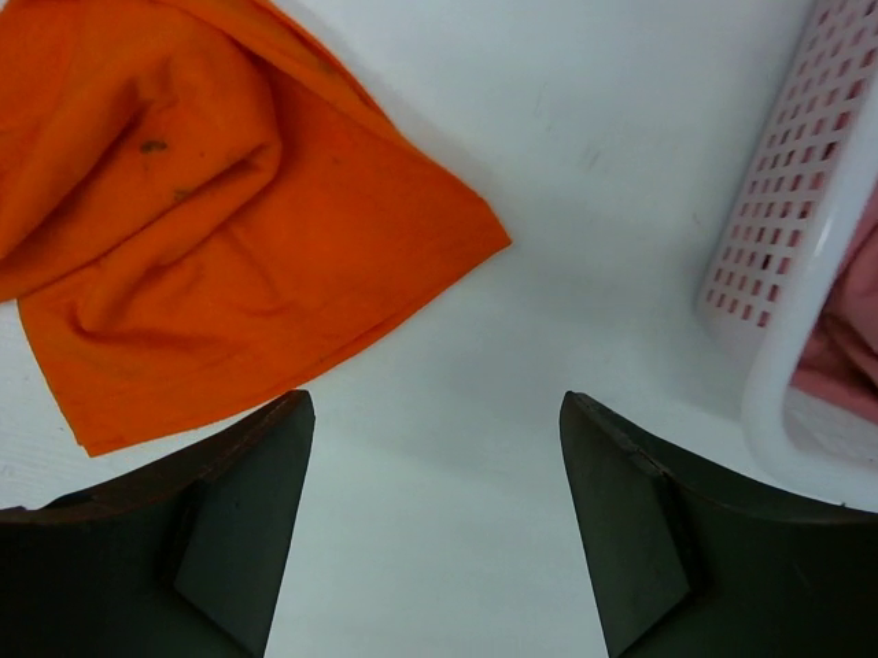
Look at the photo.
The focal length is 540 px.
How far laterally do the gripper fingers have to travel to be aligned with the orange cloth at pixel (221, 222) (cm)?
8.9cm to the left
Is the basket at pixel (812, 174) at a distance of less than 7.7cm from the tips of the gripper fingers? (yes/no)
no
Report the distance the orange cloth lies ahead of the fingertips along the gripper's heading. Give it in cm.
9.7cm
